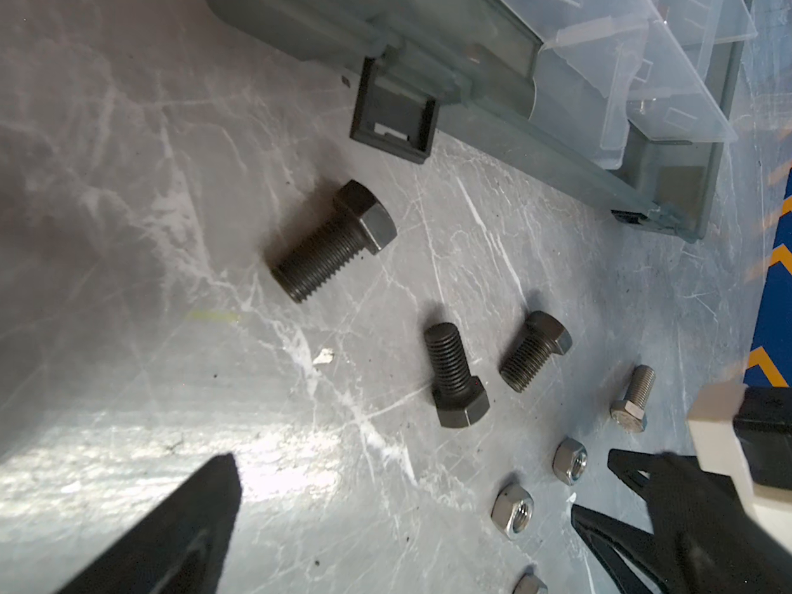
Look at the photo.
Prompt: If you index the photo as a matrix with rows counted from the top, does the black screw located at (361,225) sit in a later row than the silver bolt located at (627,410)?
Response: No

Prompt: If the items were numbered upward starting from the bottom of the picture, which of the black screw located at (361,225) or the silver bolt located at (627,410) gets the larger number?
Response: The black screw

Prompt: If the silver bolt located at (627,410) and the black screw located at (361,225) swapped places, would the silver bolt located at (627,410) look smaller to the camera afterward?
Response: No

Prompt: In the camera image, the silver bolt located at (627,410) is absent from which side of the black screw located at (361,225): right or left?
Response: Left

Prompt: To separate the silver bolt located at (627,410) from the black screw located at (361,225) by inserting the gripper between them, on which side of the black screw located at (361,225) does it enter in the image, left or right?
Response: Right

Prompt: Suppose the silver bolt located at (627,410) and the black screw located at (361,225) were shifted, keeping their distances from the camera, so it looked straight through both. Which would be in front, the silver bolt located at (627,410) or the black screw located at (361,225)?
Response: The black screw

